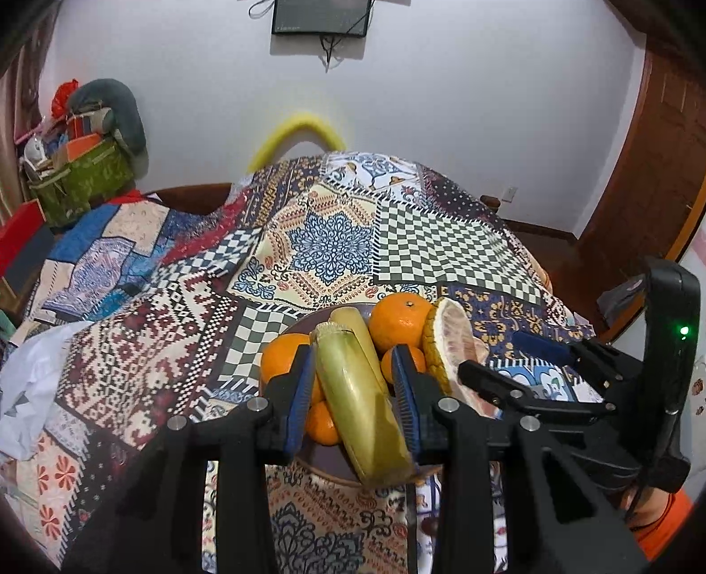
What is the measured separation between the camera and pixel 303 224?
1.241ft

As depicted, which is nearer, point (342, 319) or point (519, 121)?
point (342, 319)

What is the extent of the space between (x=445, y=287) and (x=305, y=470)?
25.1cm

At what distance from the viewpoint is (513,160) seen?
1.29 meters

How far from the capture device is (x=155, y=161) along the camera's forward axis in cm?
107.3

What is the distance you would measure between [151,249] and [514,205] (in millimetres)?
1901

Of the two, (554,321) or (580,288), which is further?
(580,288)

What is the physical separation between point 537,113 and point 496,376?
165.2cm

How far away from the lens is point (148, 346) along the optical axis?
20.0 cm

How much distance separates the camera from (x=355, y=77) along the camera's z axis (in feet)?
3.13

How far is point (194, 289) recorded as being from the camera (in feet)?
0.86

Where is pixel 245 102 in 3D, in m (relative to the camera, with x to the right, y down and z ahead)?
(-0.490, -0.835, 0.975)

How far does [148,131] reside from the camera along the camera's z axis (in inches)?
36.96

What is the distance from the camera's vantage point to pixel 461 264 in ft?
1.18

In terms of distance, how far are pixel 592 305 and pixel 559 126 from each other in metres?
1.12

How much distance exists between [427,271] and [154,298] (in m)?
0.32

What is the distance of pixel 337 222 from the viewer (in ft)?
1.32

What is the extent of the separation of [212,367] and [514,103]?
1.63 m

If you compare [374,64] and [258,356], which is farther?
[374,64]

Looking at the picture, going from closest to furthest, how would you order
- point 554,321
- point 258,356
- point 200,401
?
point 200,401 < point 258,356 < point 554,321

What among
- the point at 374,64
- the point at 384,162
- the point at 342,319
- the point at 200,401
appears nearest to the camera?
the point at 200,401

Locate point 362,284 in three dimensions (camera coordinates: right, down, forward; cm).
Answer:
(1.1, -0.3, 32.8)

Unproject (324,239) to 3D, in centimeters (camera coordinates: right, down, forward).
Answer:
(-4.0, -6.7, 38.0)
